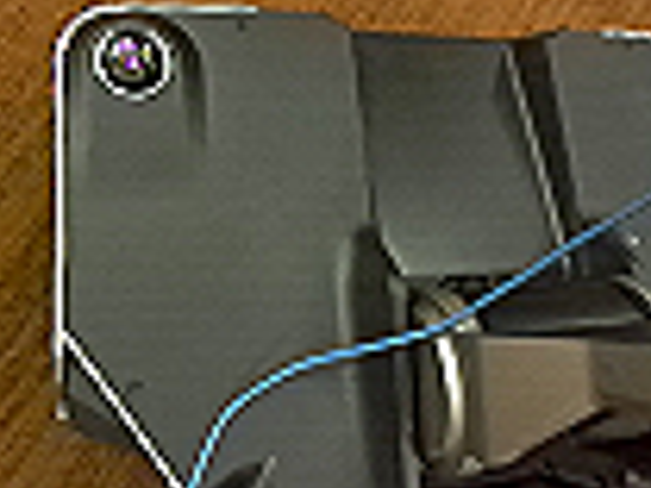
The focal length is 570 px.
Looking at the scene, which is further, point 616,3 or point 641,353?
point 616,3

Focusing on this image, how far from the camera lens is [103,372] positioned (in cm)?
38.0

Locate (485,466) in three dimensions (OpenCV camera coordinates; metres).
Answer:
(0.091, 0.126, 0.318)

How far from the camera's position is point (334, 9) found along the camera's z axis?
77.5 cm

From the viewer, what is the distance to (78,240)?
395mm

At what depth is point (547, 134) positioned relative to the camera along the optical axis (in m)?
0.530

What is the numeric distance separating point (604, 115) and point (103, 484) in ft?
2.138

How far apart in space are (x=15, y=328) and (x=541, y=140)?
1.965 ft

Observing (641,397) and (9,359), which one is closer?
(641,397)

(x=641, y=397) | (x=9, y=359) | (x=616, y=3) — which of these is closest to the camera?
(x=641, y=397)

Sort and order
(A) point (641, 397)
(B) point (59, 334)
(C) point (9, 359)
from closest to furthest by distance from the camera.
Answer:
(A) point (641, 397) < (B) point (59, 334) < (C) point (9, 359)

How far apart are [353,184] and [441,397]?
176 millimetres

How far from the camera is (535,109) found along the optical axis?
1.770 feet

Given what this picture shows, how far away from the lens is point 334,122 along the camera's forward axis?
0.447 meters

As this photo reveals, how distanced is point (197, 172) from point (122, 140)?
56 mm

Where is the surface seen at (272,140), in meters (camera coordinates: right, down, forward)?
(-0.040, -0.079, 0.435)

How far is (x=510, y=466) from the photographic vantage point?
12.13 inches

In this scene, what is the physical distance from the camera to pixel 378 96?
1.667ft

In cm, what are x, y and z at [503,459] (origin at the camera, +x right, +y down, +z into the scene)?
(9.8, 11.8, 30.7)

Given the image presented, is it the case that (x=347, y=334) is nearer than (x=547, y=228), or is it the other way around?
(x=347, y=334)

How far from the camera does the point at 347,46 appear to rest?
464mm

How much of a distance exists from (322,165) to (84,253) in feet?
0.590

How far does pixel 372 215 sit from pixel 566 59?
267 mm
